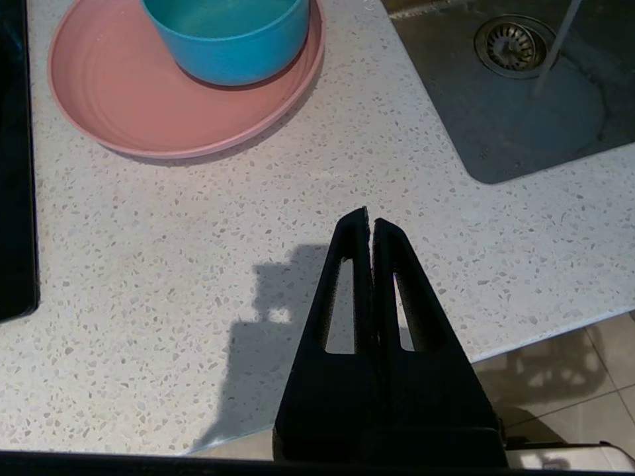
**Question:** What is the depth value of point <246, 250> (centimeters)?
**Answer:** Roughly 27 centimeters.

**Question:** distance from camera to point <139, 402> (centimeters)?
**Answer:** It's 24 centimeters away.

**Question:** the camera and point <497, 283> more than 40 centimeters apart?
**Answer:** no

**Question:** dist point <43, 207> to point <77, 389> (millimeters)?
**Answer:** Looks like 127 millimeters.

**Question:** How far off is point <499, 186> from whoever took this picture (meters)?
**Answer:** Point <499, 186> sits about 0.28 meters away.

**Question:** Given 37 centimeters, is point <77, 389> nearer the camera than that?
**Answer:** yes

